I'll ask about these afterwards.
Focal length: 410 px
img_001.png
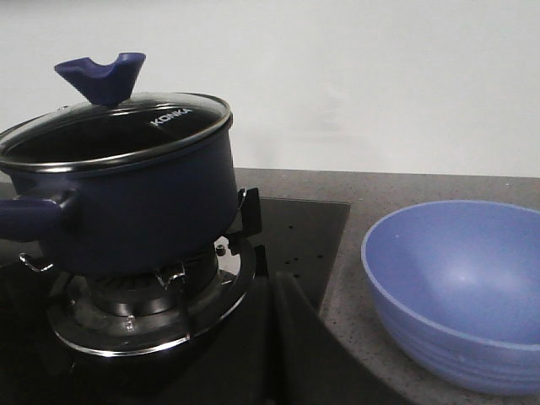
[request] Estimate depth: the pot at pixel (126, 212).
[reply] around 25.8 centimeters
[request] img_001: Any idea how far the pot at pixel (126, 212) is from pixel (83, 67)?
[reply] around 11.1 centimeters
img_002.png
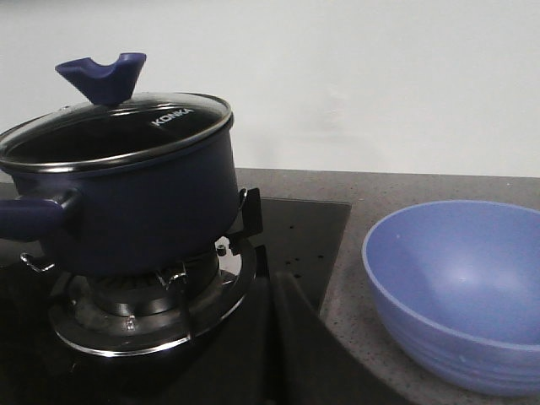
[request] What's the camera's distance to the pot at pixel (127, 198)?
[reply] around 25.5 centimeters
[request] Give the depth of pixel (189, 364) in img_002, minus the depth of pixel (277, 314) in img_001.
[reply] 19.5 centimeters
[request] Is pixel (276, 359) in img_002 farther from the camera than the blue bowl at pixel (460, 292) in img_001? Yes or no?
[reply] no
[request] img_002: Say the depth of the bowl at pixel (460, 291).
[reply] around 32.2 centimeters
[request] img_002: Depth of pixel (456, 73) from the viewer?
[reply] around 49.7 centimeters
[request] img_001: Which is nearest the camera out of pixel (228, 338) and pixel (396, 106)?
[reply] pixel (228, 338)
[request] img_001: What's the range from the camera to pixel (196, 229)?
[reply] around 28.9 centimeters
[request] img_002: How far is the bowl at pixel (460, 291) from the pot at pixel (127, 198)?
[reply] around 25.4 centimeters
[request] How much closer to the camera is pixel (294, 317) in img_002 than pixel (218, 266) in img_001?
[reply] 28.4 centimeters
